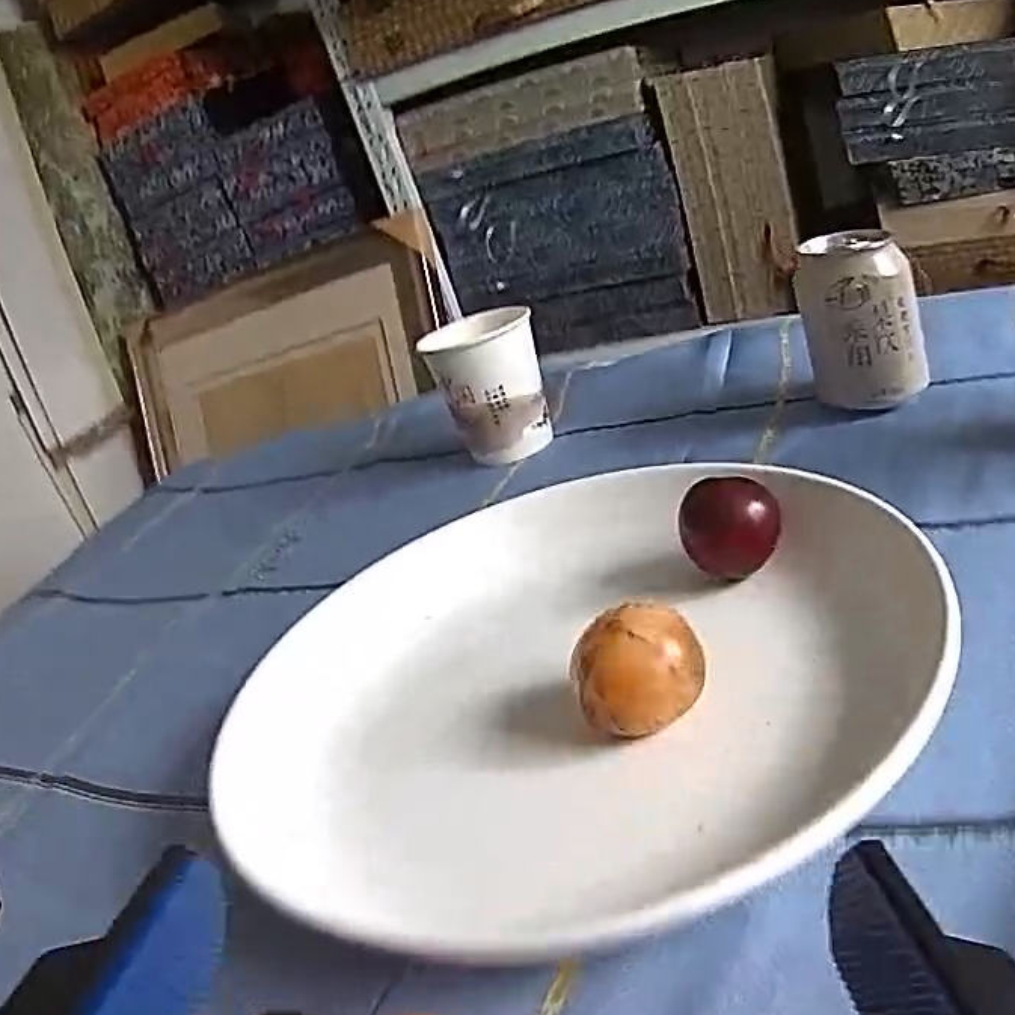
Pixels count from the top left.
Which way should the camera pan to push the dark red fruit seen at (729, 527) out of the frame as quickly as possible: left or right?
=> left
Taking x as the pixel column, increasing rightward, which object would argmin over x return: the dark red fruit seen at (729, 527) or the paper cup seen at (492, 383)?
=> the paper cup
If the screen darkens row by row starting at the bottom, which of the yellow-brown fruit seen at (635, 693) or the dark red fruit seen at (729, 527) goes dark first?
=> the yellow-brown fruit
